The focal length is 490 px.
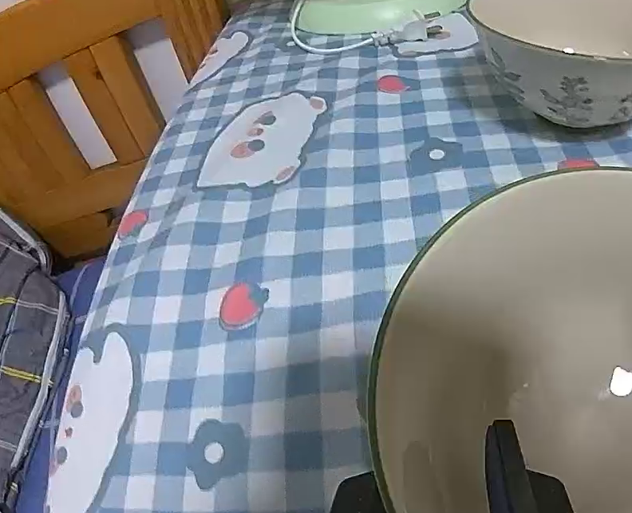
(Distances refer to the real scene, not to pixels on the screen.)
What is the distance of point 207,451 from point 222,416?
0.052 ft

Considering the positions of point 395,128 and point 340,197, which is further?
point 395,128

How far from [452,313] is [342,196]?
148 millimetres

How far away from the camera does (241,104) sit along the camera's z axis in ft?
1.137

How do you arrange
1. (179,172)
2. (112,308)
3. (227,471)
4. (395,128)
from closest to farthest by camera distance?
(227,471), (112,308), (395,128), (179,172)

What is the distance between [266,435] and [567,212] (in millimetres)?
133

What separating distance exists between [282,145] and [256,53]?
0.154m

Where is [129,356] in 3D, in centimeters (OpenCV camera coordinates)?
(-9.1, 4.4, 22.1)

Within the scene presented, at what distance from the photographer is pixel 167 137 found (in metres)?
0.344

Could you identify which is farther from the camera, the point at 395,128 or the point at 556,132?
the point at 395,128

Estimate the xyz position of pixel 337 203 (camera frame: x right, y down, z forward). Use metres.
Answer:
(0.011, -0.027, 0.250)

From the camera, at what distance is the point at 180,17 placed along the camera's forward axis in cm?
51.8

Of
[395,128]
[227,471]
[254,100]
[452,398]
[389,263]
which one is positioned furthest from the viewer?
[254,100]

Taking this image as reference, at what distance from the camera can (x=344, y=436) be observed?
0.171m

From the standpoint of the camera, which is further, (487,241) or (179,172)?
(179,172)

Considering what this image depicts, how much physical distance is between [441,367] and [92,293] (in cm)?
71.7

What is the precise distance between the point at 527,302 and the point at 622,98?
5.55 inches

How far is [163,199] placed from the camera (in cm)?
29.4

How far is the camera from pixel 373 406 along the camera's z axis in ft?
0.287

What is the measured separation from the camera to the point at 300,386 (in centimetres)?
18.9

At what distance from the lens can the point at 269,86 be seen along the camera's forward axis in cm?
35.5

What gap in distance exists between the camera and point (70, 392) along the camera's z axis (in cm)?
21.8

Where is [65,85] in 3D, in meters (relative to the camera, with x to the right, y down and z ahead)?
(-0.370, -0.243, 0.606)
